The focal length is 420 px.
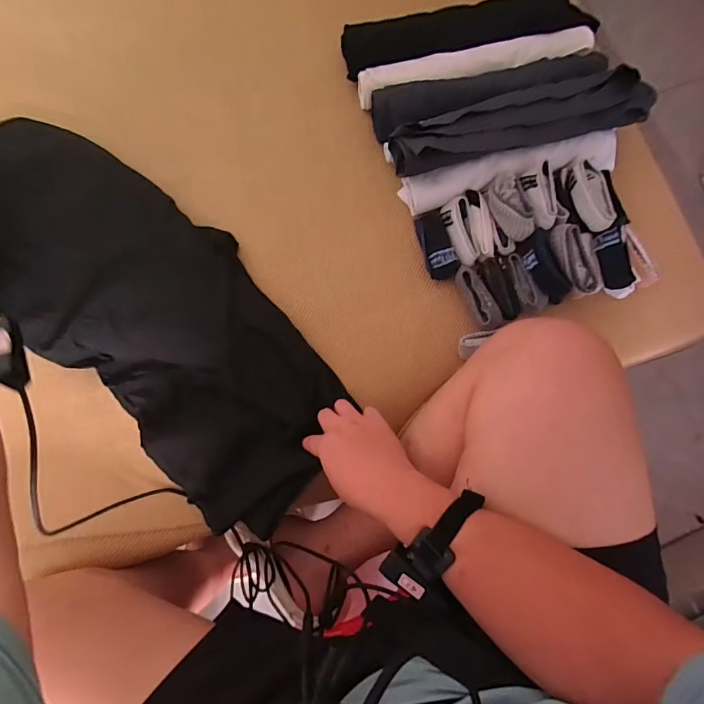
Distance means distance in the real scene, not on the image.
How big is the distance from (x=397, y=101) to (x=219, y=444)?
1.647 feet

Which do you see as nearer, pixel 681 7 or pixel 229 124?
pixel 229 124

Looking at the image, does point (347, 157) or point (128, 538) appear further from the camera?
point (347, 157)

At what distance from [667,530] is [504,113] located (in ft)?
3.143

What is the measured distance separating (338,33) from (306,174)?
8.65 inches

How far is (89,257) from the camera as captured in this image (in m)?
0.515

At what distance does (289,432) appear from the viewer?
51.3 centimetres

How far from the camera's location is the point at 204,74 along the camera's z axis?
63.5 centimetres

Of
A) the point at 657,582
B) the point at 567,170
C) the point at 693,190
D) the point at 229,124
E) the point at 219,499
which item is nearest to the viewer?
the point at 657,582

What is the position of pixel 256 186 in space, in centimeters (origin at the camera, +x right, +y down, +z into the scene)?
(-13.9, -24.2, 60.9)

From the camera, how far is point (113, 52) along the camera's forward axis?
25.27 inches

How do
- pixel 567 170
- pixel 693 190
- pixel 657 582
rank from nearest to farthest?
pixel 657 582 → pixel 567 170 → pixel 693 190

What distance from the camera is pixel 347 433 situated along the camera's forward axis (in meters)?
0.455

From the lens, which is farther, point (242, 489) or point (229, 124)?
point (229, 124)

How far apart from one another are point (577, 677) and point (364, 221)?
1.738ft

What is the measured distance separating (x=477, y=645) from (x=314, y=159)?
618mm

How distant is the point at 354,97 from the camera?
0.610 m

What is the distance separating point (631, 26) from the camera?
1040 mm

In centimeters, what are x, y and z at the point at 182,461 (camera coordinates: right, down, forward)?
(-20.4, 13.2, 50.4)

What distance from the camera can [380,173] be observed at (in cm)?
59.9

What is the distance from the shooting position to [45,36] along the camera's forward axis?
25.17 inches

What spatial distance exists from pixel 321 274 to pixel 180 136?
29.5cm

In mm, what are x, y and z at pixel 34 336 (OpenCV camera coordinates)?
(-390, -19, 513)
